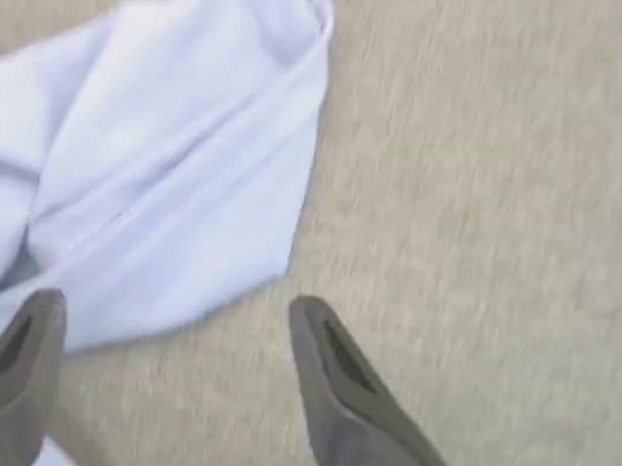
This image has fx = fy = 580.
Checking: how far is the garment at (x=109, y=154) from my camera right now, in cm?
17.4
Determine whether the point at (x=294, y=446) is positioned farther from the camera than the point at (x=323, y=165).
no
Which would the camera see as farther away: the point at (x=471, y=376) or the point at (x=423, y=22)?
point at (x=423, y=22)
